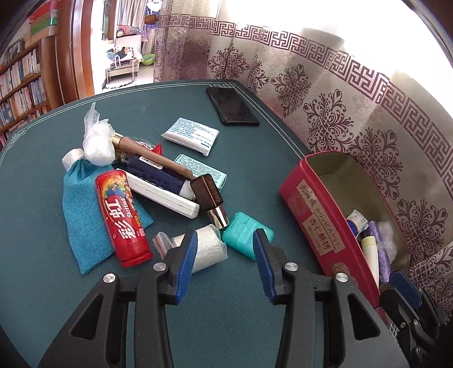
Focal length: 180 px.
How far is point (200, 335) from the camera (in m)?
0.12
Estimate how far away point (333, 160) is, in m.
0.25
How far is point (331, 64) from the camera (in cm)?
19.2
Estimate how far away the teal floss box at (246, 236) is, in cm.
19.5
